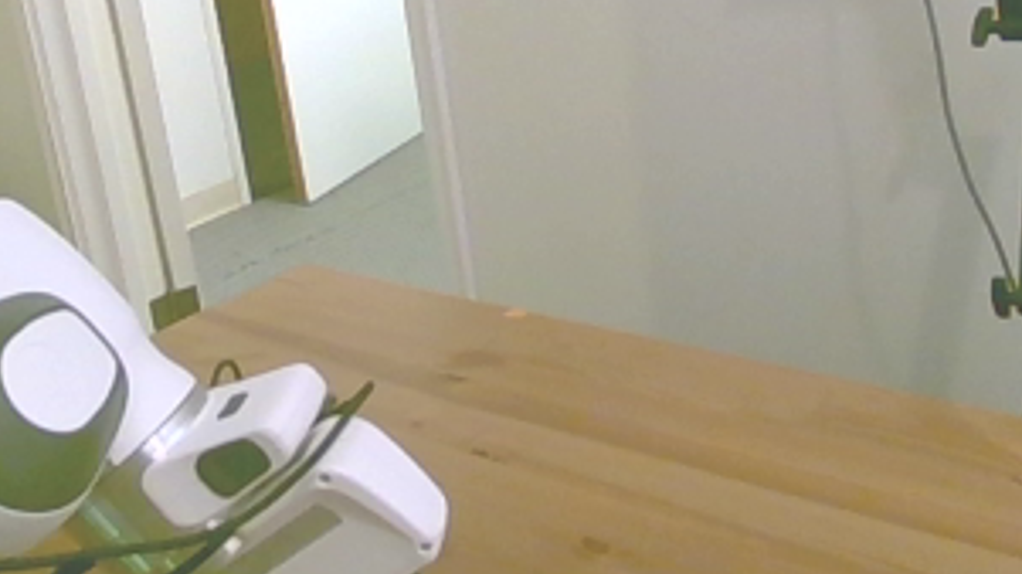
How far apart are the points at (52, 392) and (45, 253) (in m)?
0.096
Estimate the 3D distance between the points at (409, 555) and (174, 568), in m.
0.107
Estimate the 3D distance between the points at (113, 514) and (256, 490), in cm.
6.2
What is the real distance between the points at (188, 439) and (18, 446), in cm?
10.9
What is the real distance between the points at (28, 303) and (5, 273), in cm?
3.9
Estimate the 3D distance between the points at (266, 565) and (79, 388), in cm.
14.0
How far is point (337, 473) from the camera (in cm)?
58.6
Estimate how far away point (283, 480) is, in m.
0.587
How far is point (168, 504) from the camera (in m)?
0.583
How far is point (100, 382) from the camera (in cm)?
54.2
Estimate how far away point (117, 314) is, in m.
0.606
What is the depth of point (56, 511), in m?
0.511
